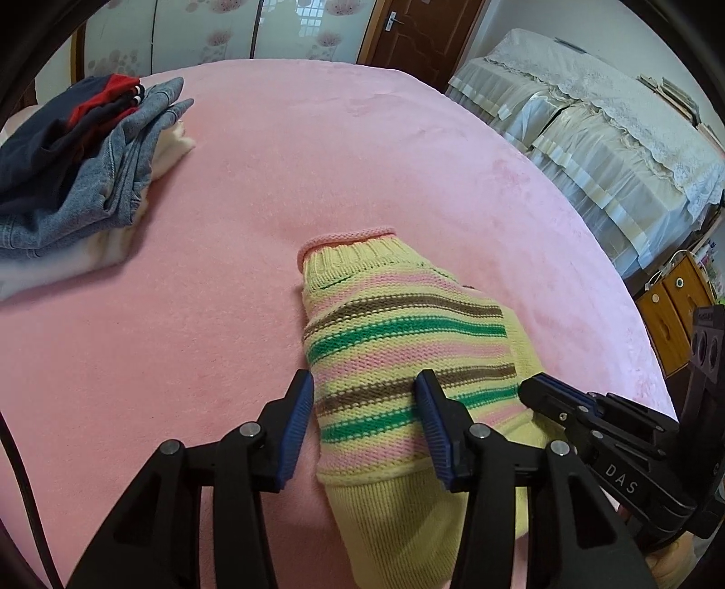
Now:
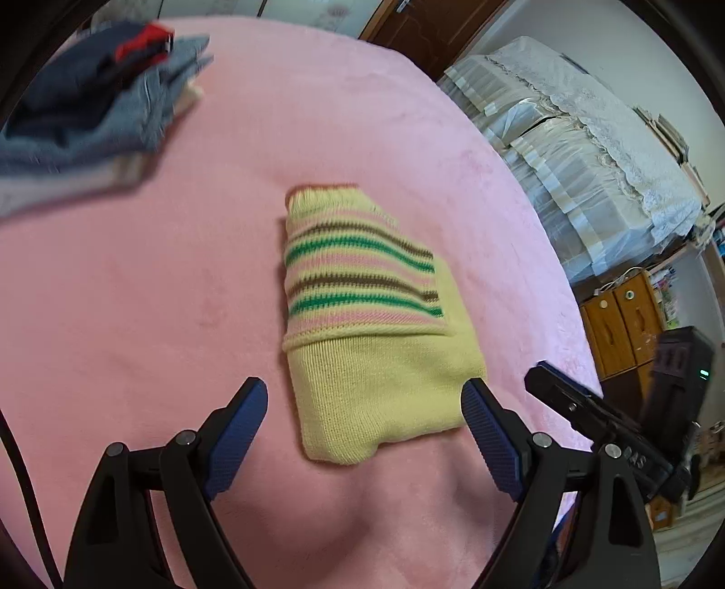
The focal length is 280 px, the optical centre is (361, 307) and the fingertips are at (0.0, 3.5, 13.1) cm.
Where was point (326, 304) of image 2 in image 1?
[372, 431]
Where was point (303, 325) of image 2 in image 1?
[342, 460]
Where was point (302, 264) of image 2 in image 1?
[331, 370]
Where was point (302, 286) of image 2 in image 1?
[335, 403]
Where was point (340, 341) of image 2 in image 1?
[397, 481]
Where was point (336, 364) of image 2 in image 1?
[394, 508]
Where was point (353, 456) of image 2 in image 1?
out of view
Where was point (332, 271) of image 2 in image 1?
[377, 379]
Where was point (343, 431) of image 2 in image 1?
[408, 580]
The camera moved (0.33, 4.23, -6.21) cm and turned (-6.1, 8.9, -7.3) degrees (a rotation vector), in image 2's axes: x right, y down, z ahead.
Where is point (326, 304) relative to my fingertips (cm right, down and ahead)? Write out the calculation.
In image 1: (372, 431)
Lens distortion: small
Without the rotation = (372, 431) rotated by (6.1, -8.9, 7.3) degrees = (315, 396)
Disparity in y = 396 − 304 = 92 px
Pixels from centre = 396 − 307 = 89 px
Depth = (focal length × move down − pixels from centre × move ahead) / disparity = (280 × 4.23 − 89 × (-6.21)) / 92 = (1184.4 − (-552.69)) / 92 = 1737.09 / 92 = 18.9 cm
Right of the camera = (x − centre x) × depth / focal length = (326 − 361) × 18.9 / 280 = -2.4 cm
Down from the camera = (y − centre y) × depth / focal length = (304 − 307) × 18.9 / 280 = -0.2 cm
From the fingertips = (right, down, depth) − fingertips = (-2.4, -0.2, 18.9) − (0.0, 3.5, 13.1) = (-2.4, -3.7, 5.8) cm
Between the fingers? no
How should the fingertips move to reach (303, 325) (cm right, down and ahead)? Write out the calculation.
In image 1: (342, 460)
Lens distortion: too large to triangulate
Depth by eye ≈ 17.6 cm
Right of the camera = (x − centre x) × depth / focal length = (303 − 361) × 17.6 / 280 = -3.6 cm
Down from the camera = (y − centre y) × depth / focal length = (325 − 307) × 17.6 / 280 = 1.1 cm
From the fingertips = (right, down, depth) − fingertips = (-3.6, 1.1, 17.6) − (0.0, 3.5, 13.1) = (-3.6, -2.4, 4.5) cm
Between the fingers? no
